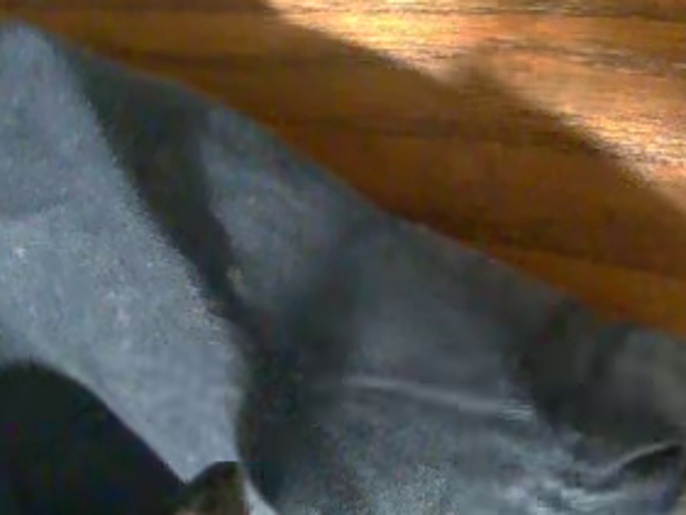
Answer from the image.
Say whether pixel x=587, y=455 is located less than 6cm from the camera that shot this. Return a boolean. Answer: false
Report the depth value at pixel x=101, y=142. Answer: approximately 10.9cm
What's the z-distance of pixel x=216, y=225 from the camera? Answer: approximately 10.6cm
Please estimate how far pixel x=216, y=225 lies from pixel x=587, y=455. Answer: approximately 5.4cm
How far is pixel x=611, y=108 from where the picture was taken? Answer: approximately 9.6cm
